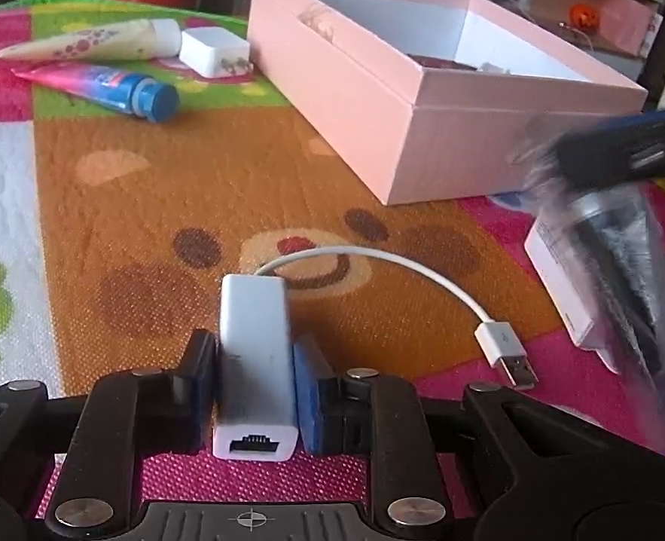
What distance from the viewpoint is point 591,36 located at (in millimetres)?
2377

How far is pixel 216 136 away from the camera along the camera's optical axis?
0.281 metres

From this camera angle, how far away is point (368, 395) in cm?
10.4

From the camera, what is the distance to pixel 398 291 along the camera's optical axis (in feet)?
0.710

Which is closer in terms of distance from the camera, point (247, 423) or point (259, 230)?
point (247, 423)

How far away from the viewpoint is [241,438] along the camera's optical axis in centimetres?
12.7

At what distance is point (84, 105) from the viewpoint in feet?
0.917

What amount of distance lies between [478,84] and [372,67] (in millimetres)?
50

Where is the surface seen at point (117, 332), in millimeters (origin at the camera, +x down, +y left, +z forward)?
(21, 67, 169)

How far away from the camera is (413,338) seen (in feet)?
0.650

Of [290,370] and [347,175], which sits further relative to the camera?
[347,175]

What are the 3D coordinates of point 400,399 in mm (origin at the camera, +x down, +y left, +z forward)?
(23, -12, 98)

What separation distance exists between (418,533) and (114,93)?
0.268 meters

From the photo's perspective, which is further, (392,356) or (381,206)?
(381,206)

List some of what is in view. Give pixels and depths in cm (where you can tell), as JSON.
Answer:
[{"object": "white USB network adapter", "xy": [254, 356], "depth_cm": 14.1}, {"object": "open pink box", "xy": [437, 108], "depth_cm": 23.4}, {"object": "white charger", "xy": [216, 51], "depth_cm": 33.0}, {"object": "colourful mat", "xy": [128, 198], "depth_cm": 22.4}, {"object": "USB plug", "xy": [512, 360], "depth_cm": 19.2}, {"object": "white flat box", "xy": [561, 270]}]

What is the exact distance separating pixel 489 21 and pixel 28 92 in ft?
1.153

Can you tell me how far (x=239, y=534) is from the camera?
0.060 meters

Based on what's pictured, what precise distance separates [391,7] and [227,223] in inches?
10.73
